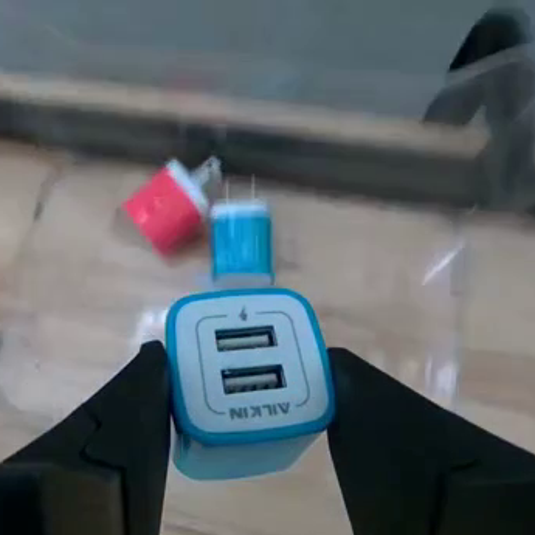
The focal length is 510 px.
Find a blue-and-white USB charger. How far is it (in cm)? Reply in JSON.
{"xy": [251, 377], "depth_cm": 10.0}
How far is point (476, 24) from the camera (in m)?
0.252
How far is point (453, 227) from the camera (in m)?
0.253
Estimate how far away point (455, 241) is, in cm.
25.1
